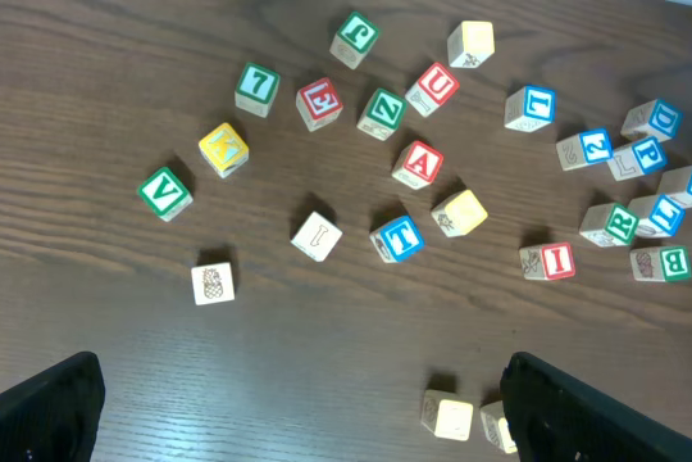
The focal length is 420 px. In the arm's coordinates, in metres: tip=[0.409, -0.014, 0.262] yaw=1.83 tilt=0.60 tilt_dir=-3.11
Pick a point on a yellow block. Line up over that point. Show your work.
Yellow block: at (465, 211)
Spot straight below the gripper: (250, 308)
Offset right in the picture ≈ 0.183 m
Offset up in the picture ≈ 0.086 m
Picture right, in the arm's axes = (cos(yaw), sin(yaw)) = (cos(1.83), sin(1.83)) = (-0.256, 0.967)
Picture up, in the arm's axes = (-sin(yaw), cos(yaw)) = (-0.967, -0.256)
Move = offset right × picture right + offset up × picture up = 0.183 × (-0.256, 0.967) + 0.086 × (-0.967, -0.256) = (-0.130, 0.155) m
Goal = tip + move = (0.409, -0.014) + (-0.130, 0.155) = (0.279, 0.141) m
Distance to move = √((-0.130)² + 0.155²) = 0.202 m
Lined up already (within 0.02 m)? 0.202 ≥ 0.02, so no
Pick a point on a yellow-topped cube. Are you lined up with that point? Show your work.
Yellow-topped cube: at (223, 148)
Spot straight below the gripper: (250, 308)
Offset right in the picture ≈ -0.026 m
Offset up in the picture ≈ 0.130 m
Picture right, in the arm's axes = (cos(yaw), sin(yaw)) = (cos(1.83), sin(1.83)) = (-0.256, 0.967)
Picture up, in the arm's axes = (-sin(yaw), cos(yaw)) = (-0.967, -0.256)
Move = offset right × picture right + offset up × picture up = -0.026 × (-0.256, 0.967) + 0.130 × (-0.967, -0.256) = (-0.119, -0.058) m
Goal = tip + move = (0.409, -0.014) + (-0.119, -0.058) = (0.290, -0.072) m
Distance to move = √((-0.119)² + (-0.058)²) = 0.132 m
Lined up (within 0.02 m)? 0.132 ≥ 0.02, so no
